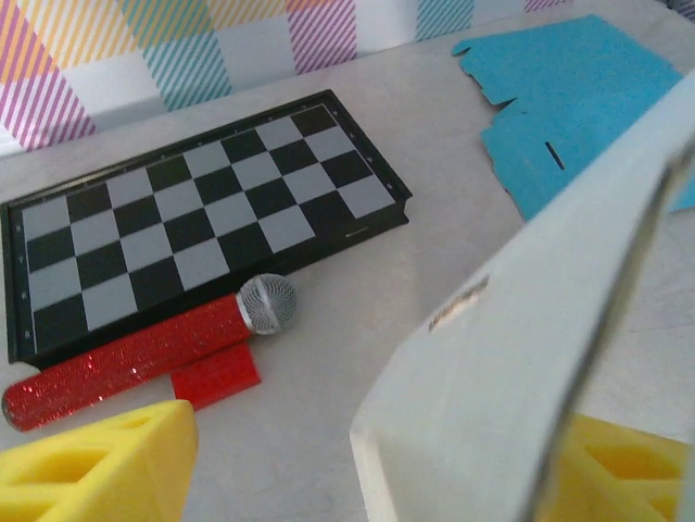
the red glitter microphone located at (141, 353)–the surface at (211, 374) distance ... 2.2 in
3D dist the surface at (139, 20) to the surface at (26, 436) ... 16.4 in
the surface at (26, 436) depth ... 12.7 in
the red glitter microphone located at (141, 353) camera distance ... 12.8 in
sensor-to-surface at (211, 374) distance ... 13.0 in
